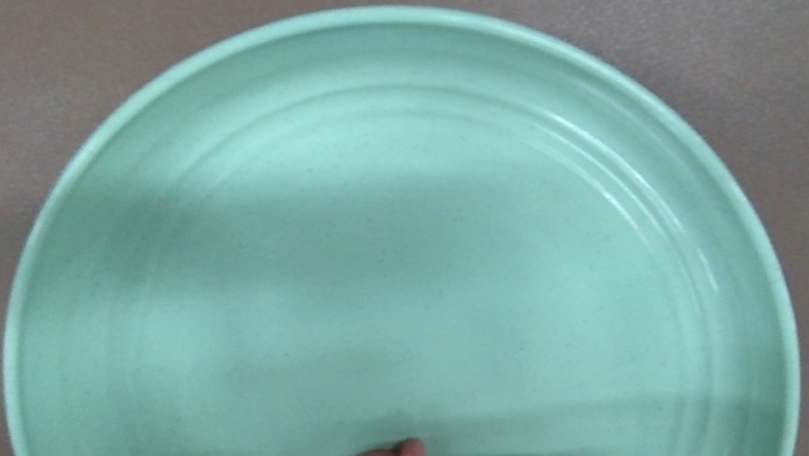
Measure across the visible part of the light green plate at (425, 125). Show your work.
True size ~ 18.9 cm
Edges: (6, 335), (795, 335)
Size in pixels = 795 - 6 = 789 px
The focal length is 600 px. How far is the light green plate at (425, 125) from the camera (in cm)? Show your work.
Distance = focal length * true size / size in pixels = 600 * 18.9 / 789 = 14.4 cm
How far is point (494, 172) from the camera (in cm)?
15.4
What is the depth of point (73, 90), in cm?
15.5
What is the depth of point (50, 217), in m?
0.137
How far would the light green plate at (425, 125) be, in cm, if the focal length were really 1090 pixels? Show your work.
Distance = focal length * true size / size in pixels = 1090 * 18.9 / 789 = 26.1 cm
